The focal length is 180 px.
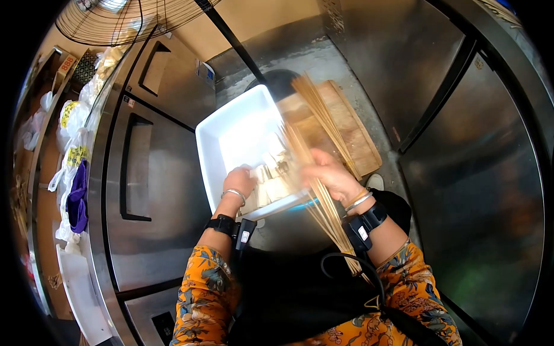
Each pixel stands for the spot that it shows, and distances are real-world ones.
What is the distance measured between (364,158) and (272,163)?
0.830 ft

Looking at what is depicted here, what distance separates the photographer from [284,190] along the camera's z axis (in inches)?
17.95

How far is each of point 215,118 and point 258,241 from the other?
0.665m

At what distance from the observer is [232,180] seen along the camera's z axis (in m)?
0.429

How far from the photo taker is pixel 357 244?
27.2cm

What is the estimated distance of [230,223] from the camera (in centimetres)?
35.1

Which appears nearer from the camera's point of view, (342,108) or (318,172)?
(318,172)

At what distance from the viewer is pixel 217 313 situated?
8.69 inches

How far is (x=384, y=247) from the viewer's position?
0.266 meters

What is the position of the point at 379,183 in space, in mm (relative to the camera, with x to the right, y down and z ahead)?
(456, 45, 725)

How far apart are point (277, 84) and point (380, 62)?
67.4cm

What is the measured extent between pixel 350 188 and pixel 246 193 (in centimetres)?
22.8

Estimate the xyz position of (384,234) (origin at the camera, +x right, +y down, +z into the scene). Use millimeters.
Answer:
(188, 107, 268)

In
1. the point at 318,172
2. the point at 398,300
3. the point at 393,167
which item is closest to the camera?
the point at 398,300

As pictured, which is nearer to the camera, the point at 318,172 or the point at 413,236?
the point at 318,172

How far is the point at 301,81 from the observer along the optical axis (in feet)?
1.836

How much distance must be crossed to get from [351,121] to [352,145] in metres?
0.076

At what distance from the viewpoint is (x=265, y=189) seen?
46.8 centimetres

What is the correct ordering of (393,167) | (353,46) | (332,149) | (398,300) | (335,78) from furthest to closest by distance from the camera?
(335,78), (393,167), (353,46), (332,149), (398,300)

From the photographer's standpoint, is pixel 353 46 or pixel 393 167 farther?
pixel 393 167

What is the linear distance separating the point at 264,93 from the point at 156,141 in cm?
38.1

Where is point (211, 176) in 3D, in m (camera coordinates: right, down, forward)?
(-0.200, 0.010, 0.539)

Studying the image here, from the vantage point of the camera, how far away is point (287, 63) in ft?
3.721
